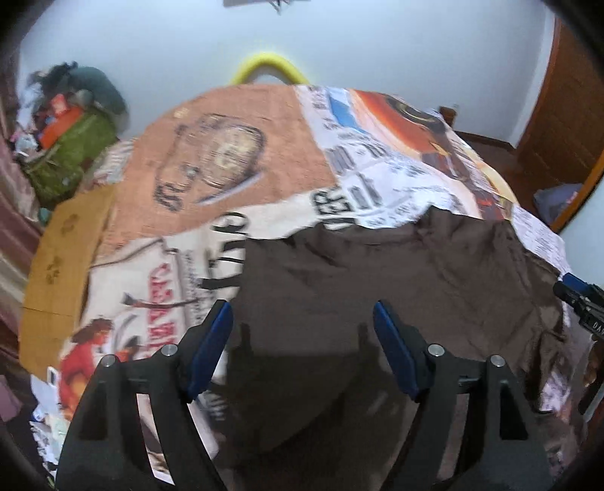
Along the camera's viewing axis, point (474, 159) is 15.3 in out.
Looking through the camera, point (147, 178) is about 13.9 in away.
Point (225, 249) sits 10.4 in from the camera.
